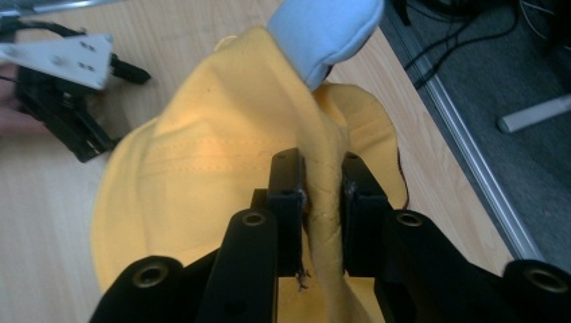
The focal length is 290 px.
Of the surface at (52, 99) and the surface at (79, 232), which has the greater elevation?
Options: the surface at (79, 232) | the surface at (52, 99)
the surface at (52, 99)
